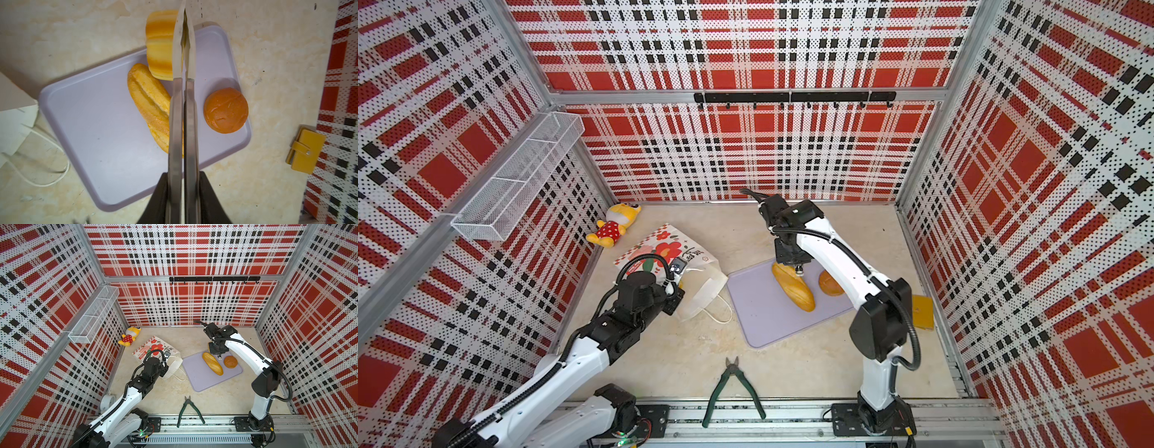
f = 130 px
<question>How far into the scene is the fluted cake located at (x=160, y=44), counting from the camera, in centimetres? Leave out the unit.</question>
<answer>16.7</answer>
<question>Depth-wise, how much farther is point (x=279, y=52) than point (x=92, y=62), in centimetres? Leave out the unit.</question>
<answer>6.1</answer>
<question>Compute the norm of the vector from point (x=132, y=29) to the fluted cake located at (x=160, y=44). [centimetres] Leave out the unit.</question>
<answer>11.7</answer>
